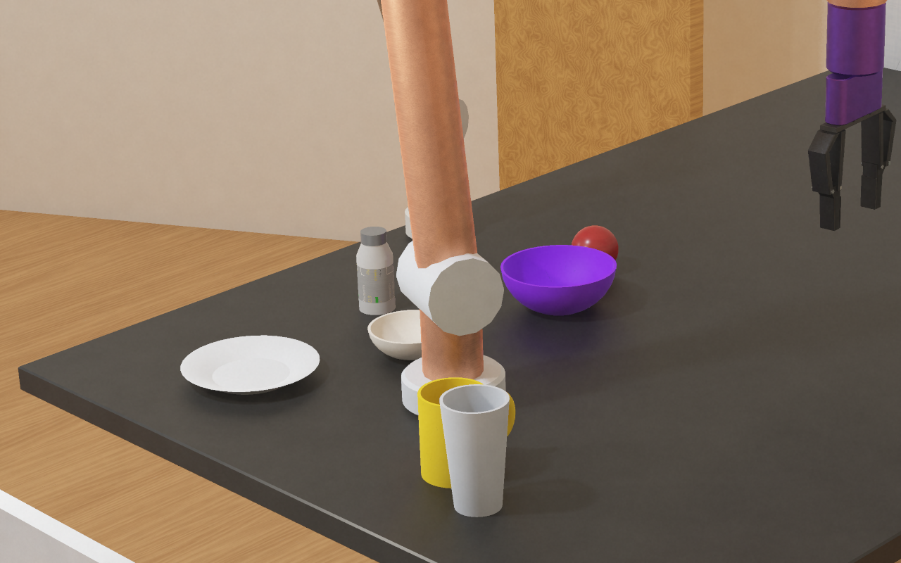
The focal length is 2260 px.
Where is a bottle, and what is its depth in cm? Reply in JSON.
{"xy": [375, 272], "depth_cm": 258.8}
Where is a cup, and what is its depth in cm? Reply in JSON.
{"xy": [476, 446], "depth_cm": 210.1}
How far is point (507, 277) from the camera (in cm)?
256.8
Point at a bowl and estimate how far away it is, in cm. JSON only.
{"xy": [558, 278], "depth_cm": 265.2}
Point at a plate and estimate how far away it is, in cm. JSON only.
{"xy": [250, 364], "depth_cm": 248.0}
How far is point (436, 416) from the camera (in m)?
2.168
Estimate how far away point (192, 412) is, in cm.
237.7
